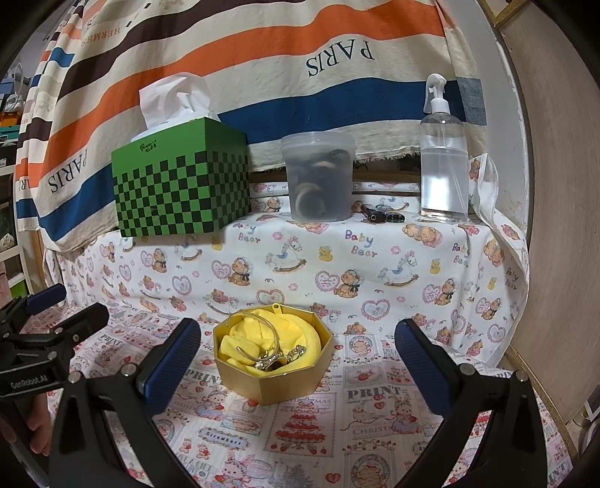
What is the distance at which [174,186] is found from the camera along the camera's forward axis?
9.08 inches

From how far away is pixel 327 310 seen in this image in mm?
275

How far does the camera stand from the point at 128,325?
28.0cm

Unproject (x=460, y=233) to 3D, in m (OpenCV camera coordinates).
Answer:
(0.187, -0.023, 0.217)

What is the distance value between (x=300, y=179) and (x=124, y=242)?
0.969ft

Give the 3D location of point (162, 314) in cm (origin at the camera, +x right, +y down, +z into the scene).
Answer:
(-22.5, 10.0, 32.4)

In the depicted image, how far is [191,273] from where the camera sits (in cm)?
28.7

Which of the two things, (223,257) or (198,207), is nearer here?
(198,207)

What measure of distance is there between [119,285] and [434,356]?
0.46 metres

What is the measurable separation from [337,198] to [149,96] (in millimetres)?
335

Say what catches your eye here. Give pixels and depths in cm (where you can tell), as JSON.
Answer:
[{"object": "thin bangle", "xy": [276, 341]}, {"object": "gold octagonal jewelry box", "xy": [285, 379], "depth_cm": 17.4}, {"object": "wooden panel", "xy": [555, 188]}, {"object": "green checkered tissue box", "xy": [184, 188], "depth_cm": 23.0}, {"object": "lidded clear tub", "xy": [319, 180]}, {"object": "spray bottle", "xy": [444, 158], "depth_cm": 23.6}]

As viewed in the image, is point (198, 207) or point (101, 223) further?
point (101, 223)

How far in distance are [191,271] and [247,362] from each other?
14.8 centimetres

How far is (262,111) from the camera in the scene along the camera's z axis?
11.68 inches

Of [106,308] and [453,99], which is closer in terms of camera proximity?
[106,308]

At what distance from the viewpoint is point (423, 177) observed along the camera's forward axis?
0.27 metres

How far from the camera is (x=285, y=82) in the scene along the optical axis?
0.28 metres

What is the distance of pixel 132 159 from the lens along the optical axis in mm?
224
